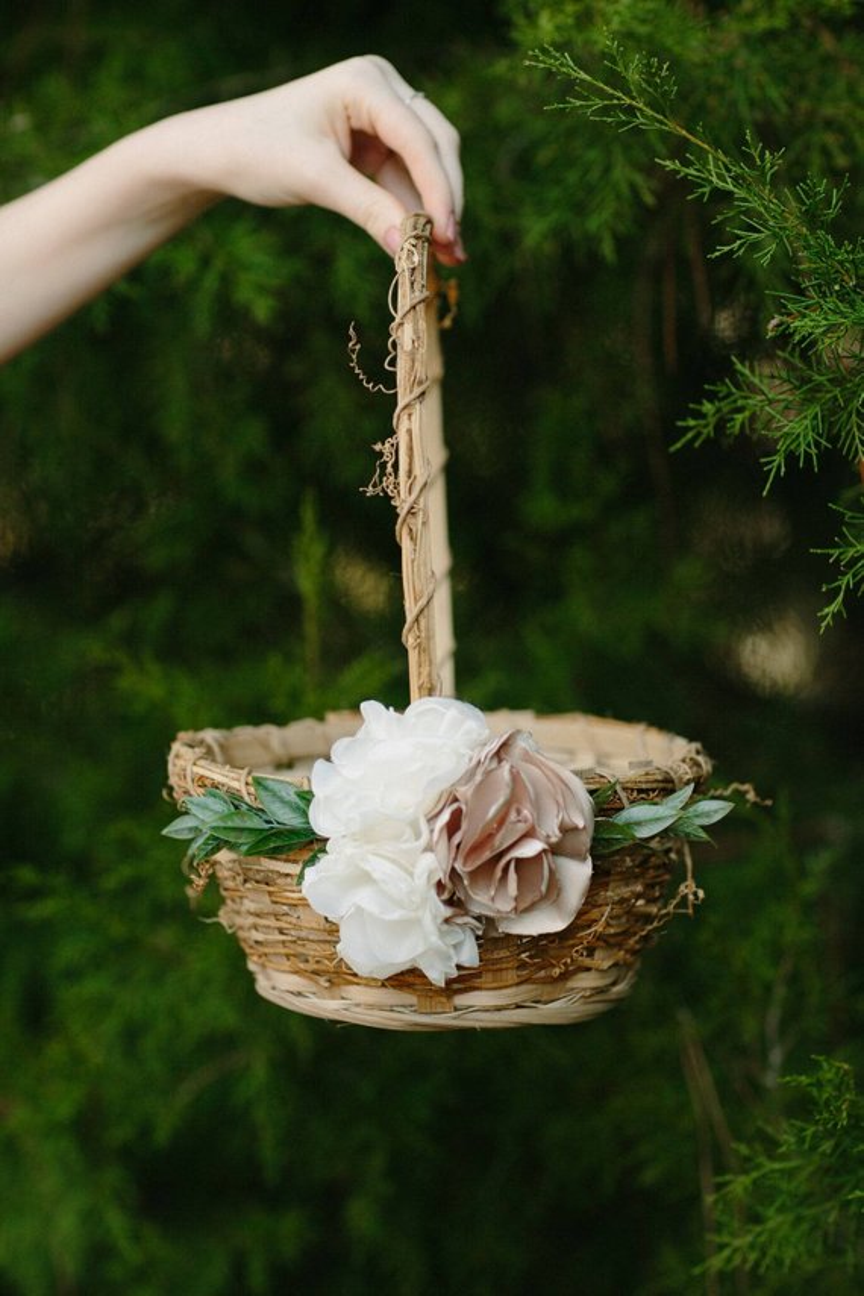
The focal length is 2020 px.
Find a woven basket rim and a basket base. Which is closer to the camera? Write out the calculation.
Woven basket rim: pixel (319, 738), depth ≈ 110.9 cm
Basket base: pixel (457, 1017), depth ≈ 87.1 cm
Compare the depths: 87.1 < 110.9
Closer to the camera: basket base
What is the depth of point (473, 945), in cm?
83.7
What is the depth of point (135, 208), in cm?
105.3
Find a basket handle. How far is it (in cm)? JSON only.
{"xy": [423, 467], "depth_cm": 89.1}
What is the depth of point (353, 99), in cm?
98.4
